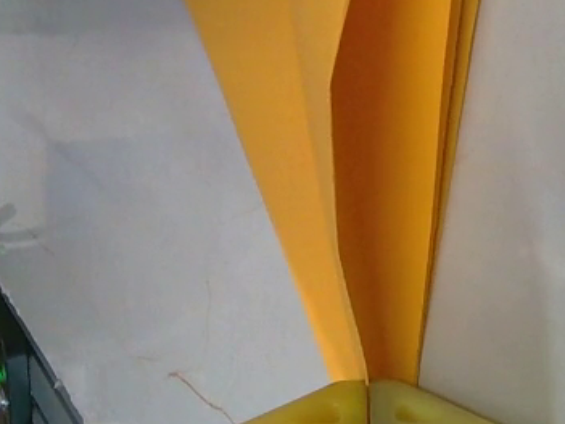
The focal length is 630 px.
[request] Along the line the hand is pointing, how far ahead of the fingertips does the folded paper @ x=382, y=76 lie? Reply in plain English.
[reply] Along the tool axis, the folded paper @ x=382, y=76 sits beyond the tool tip by 0.012 meters.
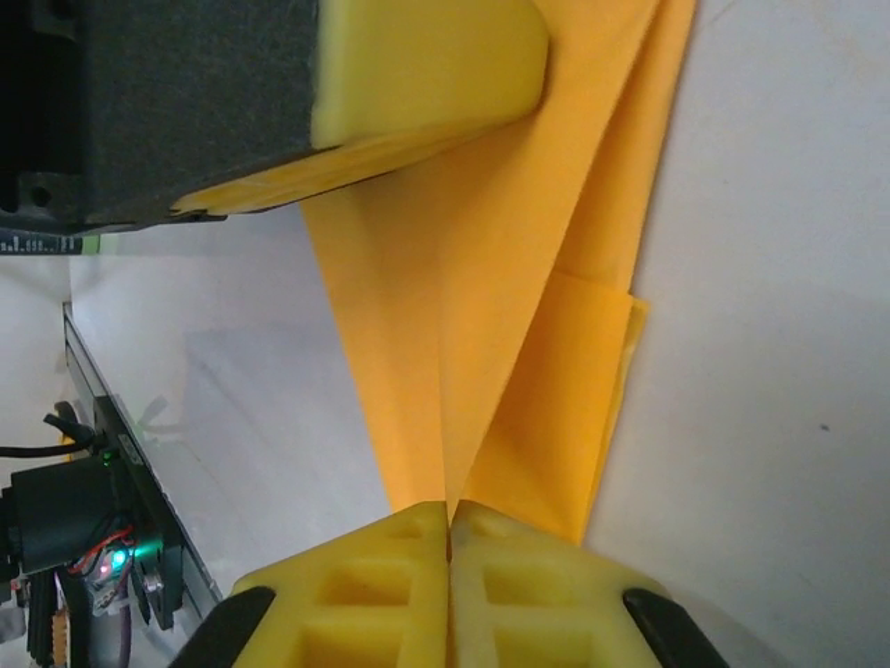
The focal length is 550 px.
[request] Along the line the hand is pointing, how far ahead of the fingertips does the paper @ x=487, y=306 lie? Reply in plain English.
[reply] Along the tool axis, the paper @ x=487, y=306 sits beyond the tool tip by 0.023 meters.
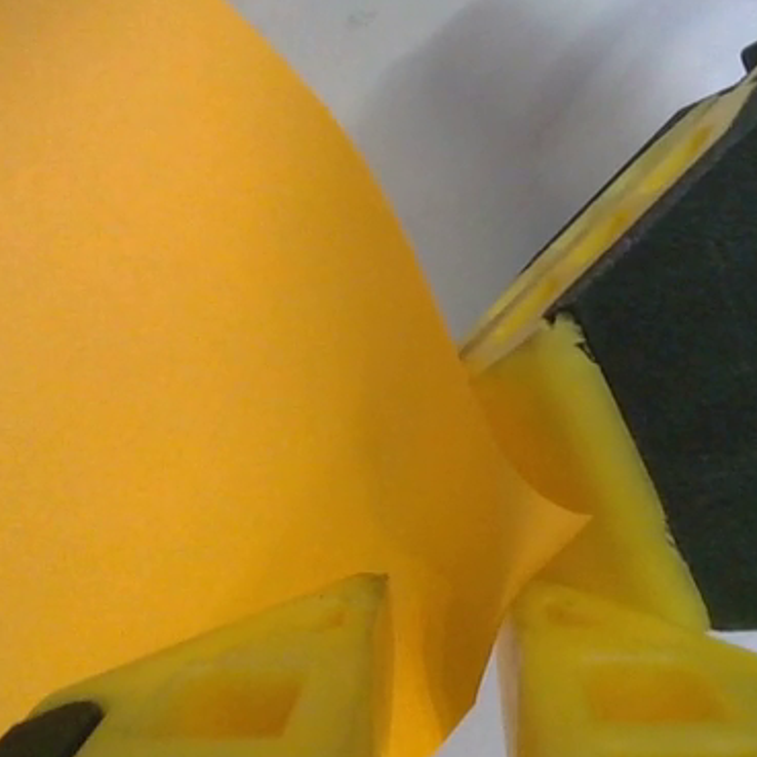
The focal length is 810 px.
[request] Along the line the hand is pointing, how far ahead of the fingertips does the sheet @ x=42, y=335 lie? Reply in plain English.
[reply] Along the tool axis, the sheet @ x=42, y=335 sits beyond the tool tip by 0.032 meters.
